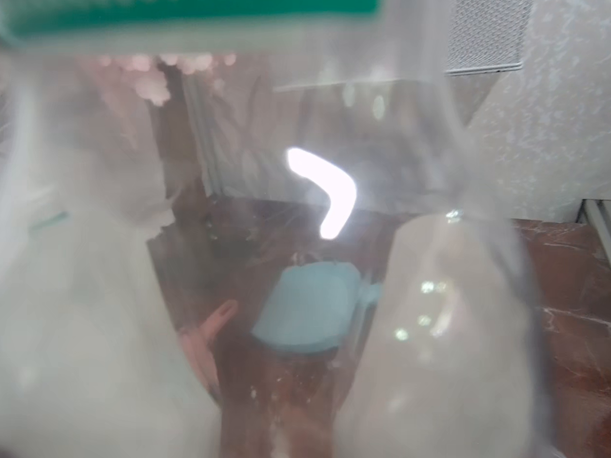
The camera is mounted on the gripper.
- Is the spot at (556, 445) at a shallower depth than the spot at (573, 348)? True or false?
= True
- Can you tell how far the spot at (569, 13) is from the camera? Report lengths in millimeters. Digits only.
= 478
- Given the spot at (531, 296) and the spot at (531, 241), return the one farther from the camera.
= spot at (531, 241)
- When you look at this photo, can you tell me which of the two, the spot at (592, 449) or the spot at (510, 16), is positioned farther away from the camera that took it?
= spot at (510, 16)
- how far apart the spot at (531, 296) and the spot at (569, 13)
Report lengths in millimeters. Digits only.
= 352
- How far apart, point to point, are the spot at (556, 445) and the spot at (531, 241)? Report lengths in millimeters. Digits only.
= 292
